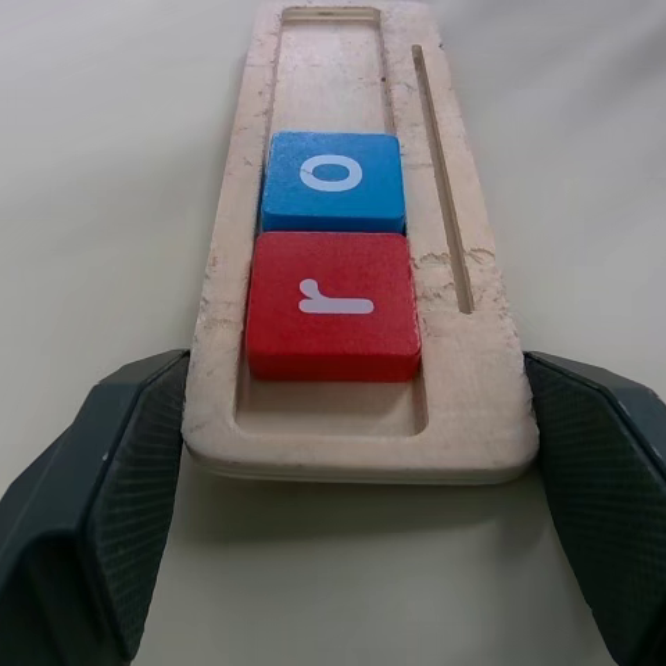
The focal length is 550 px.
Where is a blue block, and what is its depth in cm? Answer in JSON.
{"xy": [328, 181], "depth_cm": 11.8}
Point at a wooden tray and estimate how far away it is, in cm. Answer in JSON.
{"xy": [332, 65], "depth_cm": 16.7}
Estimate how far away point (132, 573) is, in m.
0.07
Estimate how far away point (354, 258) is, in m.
0.10
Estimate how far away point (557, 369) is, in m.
0.09
